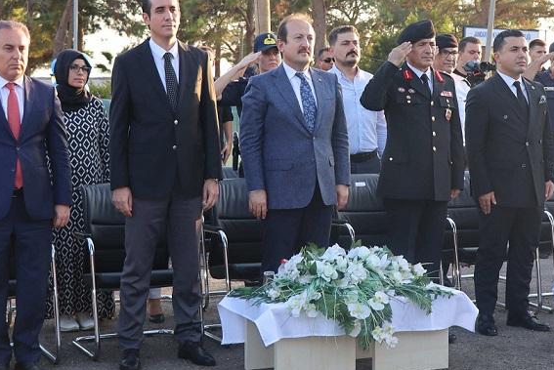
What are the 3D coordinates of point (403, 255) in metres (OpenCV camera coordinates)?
(0.78, 0.43, 6.37)

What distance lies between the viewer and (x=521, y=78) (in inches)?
259

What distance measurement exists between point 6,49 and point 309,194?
185 cm

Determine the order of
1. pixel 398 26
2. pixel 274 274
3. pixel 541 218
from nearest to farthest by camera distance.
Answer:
pixel 274 274, pixel 541 218, pixel 398 26

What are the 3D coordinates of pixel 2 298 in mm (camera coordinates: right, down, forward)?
(-1453, 600, 5589)

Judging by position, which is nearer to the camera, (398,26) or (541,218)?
(541,218)

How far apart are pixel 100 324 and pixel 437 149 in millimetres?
2507

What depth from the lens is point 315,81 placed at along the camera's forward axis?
6105 millimetres

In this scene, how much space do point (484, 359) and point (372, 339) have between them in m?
0.86

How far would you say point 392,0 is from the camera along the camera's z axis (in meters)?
31.4

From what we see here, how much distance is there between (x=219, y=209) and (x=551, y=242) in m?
2.43

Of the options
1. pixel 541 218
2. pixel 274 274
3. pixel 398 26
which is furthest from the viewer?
pixel 398 26

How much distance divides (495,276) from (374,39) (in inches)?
1032

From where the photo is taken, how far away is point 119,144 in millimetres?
5687

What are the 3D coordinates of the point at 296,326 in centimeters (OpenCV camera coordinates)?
(10, 71, 522)

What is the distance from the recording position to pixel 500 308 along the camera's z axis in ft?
24.0

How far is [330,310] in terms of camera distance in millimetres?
5204

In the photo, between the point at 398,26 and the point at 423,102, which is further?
the point at 398,26

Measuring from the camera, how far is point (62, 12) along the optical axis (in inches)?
1410

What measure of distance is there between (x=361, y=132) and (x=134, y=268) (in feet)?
10.8

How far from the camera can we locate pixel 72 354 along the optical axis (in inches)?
242

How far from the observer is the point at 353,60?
771 cm

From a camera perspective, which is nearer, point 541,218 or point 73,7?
point 541,218
